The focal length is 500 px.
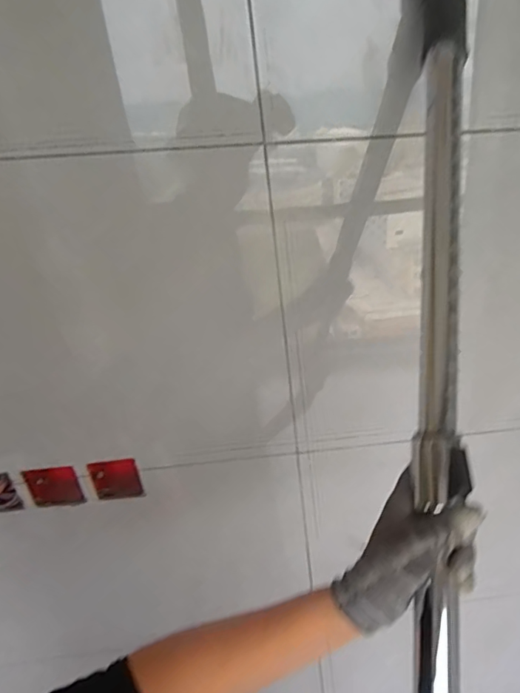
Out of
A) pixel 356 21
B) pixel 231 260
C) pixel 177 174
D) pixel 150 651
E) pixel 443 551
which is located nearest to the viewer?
pixel 443 551

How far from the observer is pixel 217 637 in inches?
15.48

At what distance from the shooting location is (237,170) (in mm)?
598

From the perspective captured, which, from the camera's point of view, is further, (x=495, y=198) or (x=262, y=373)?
(x=262, y=373)

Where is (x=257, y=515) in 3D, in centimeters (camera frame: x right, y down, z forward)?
(-0.3, 27.7, 78.3)

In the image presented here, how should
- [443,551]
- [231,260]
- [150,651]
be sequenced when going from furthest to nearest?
[231,260] → [150,651] → [443,551]

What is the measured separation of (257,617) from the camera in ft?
1.271

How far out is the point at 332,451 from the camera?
2.406ft

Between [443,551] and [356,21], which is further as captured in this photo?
[356,21]

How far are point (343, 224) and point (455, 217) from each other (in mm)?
225

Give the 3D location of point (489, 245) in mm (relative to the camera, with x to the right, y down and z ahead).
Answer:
(301, -128, 640)

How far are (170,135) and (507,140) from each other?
36.9 cm

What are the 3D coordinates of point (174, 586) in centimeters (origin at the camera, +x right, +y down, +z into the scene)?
(-14.5, 41.7, 83.5)

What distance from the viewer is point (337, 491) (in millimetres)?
739

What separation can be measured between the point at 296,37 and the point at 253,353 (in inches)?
14.26

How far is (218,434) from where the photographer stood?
2.525 ft

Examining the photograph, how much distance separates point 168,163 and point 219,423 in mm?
357

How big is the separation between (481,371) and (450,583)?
43.3 cm

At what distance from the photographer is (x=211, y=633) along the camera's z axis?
1.305ft

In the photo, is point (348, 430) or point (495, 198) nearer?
point (495, 198)

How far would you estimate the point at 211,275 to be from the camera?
0.689 meters

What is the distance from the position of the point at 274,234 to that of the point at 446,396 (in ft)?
1.089

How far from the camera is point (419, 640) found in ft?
1.125
